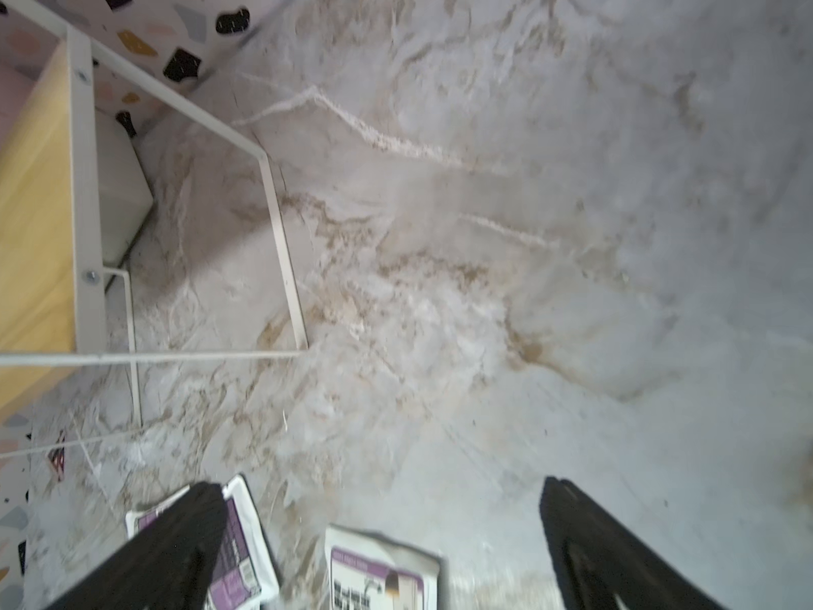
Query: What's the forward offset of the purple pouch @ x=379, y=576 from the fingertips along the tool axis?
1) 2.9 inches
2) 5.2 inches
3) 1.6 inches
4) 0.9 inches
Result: 1) 2.9 inches
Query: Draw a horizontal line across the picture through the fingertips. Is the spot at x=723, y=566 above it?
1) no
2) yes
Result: 1) no
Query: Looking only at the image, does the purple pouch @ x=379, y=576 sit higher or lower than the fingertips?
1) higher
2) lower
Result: 2) lower
